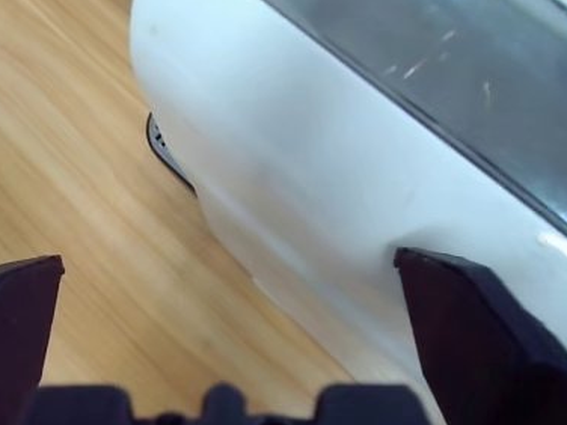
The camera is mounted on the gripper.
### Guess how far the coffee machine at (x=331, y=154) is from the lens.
approx. 13.2 cm

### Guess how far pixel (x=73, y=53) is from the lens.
approx. 37.0 cm

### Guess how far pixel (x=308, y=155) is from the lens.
approx. 13.6 cm

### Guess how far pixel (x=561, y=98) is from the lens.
approx. 12.0 cm

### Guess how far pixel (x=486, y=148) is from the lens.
approx. 11.7 cm

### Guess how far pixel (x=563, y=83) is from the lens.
approx. 12.1 cm

